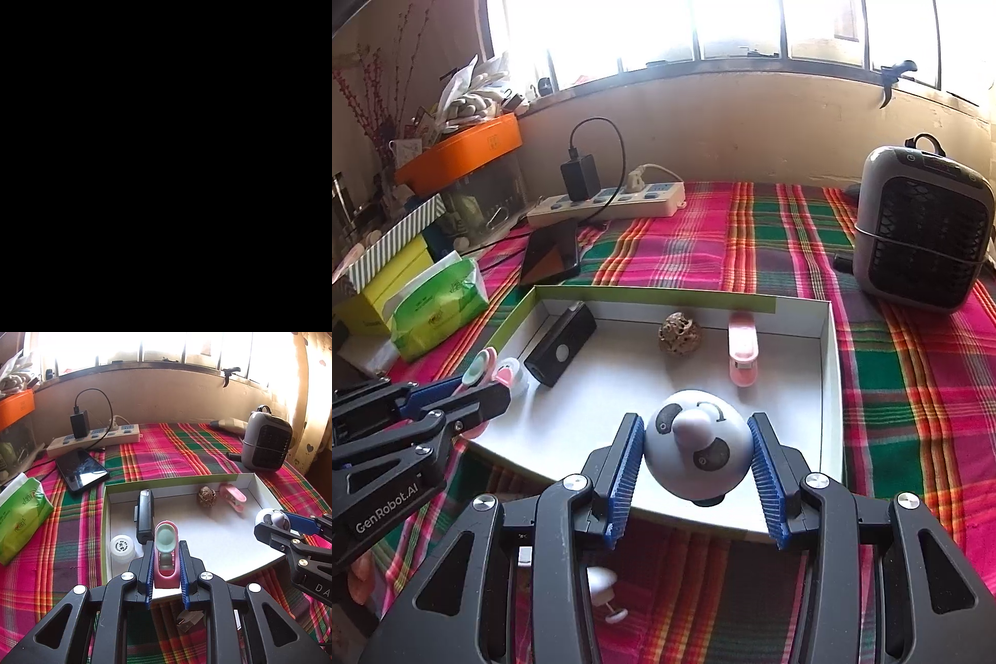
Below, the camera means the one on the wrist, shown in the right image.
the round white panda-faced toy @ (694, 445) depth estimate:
10.1 cm
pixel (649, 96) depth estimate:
42.8 cm
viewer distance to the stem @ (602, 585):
10.7 cm
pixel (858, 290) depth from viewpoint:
23.9 cm
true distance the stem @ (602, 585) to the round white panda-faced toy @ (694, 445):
8.7 cm
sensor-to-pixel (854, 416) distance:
16.2 cm
